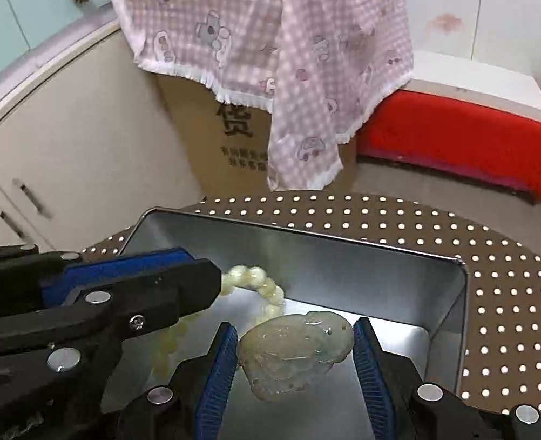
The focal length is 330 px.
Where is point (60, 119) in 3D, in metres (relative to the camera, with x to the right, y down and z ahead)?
(-0.461, -0.229, 0.605)

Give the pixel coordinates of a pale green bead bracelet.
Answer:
[255,281]

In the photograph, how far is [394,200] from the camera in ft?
0.712

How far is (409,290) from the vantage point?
13.1 cm

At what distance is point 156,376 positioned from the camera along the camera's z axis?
162 millimetres

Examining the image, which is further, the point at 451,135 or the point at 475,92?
the point at 451,135

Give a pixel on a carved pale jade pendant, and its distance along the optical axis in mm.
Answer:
(292, 354), 103 mm

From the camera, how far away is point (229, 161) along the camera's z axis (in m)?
0.963

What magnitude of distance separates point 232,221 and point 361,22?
0.796m

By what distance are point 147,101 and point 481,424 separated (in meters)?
0.941

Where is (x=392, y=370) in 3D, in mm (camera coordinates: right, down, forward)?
(33, 40, 79)

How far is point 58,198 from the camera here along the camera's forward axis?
0.648m

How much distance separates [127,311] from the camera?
81mm

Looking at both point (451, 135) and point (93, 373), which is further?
point (451, 135)

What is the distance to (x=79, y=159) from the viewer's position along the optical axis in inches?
26.75

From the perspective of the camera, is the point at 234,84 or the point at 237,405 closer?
the point at 237,405

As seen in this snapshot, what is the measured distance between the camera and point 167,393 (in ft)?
0.229

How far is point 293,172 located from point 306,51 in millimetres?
239

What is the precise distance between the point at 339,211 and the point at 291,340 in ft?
0.417

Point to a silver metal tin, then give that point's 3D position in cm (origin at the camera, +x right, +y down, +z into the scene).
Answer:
(446, 303), at (7.2, 3.3, 12.0)
